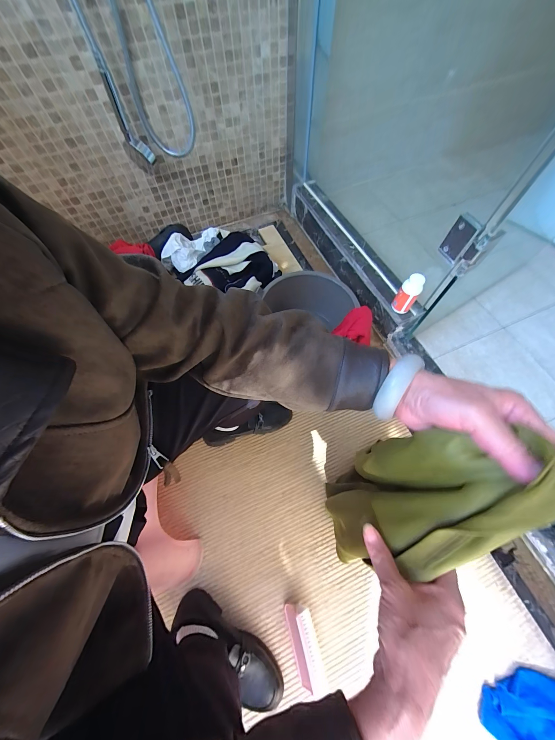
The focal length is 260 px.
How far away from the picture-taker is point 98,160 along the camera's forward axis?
103.4 cm

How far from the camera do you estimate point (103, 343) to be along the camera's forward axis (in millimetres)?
171

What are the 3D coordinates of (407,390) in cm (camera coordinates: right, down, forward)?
(11.2, 1.8, 22.4)

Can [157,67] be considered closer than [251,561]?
No

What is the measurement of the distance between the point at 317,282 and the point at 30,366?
0.693 m

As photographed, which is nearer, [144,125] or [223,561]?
[223,561]

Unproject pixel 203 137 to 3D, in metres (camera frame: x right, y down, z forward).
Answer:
(-0.335, -1.054, 1.180)

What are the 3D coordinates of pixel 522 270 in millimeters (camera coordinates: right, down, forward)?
(988, -404, 1050)

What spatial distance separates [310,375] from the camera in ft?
0.784

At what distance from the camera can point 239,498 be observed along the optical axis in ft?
2.101

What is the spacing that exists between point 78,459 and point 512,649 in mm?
859

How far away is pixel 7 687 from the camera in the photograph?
0.450ft

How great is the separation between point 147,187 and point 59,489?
1.302 m

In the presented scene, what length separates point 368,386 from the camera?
0.232 metres

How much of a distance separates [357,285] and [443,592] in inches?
33.64

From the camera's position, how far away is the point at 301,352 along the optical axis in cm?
23.8

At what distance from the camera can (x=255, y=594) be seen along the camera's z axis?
54.9cm

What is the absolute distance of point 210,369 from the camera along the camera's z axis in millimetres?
268

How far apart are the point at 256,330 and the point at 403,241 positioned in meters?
1.096

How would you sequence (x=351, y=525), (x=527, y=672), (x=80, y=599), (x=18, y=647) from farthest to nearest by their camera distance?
(x=527, y=672) → (x=351, y=525) → (x=80, y=599) → (x=18, y=647)

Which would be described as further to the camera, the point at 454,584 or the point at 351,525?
the point at 351,525

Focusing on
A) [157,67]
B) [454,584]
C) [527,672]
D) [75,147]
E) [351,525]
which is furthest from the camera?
[157,67]

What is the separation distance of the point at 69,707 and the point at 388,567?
294 mm
